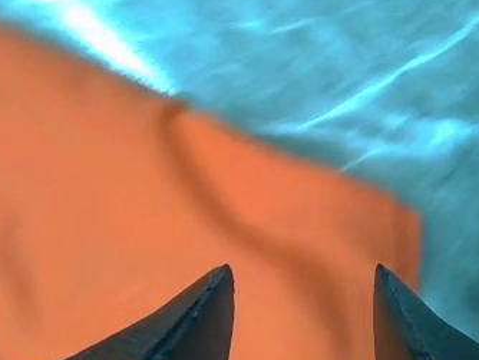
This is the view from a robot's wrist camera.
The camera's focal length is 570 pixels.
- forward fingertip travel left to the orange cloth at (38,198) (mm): 65
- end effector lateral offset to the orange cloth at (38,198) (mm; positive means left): +108
